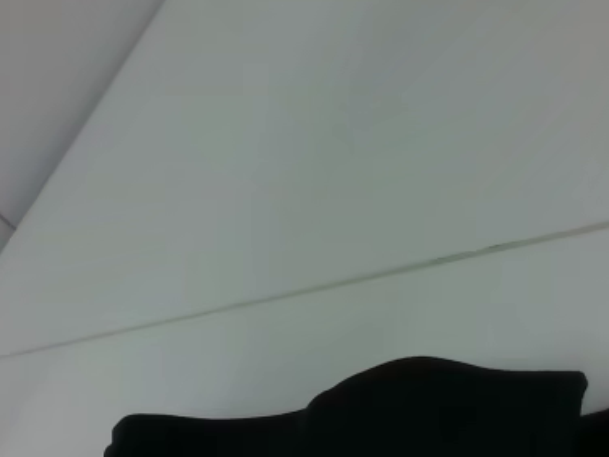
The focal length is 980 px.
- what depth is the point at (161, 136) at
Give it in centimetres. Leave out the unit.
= 84.6
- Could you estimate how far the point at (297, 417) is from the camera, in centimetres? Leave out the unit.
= 44.6
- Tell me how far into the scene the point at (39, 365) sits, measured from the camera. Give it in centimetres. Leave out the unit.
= 69.6
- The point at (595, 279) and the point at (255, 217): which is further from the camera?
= point at (255, 217)
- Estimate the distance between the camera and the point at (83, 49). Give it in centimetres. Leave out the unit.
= 104.7
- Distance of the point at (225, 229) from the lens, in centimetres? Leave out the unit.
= 64.6
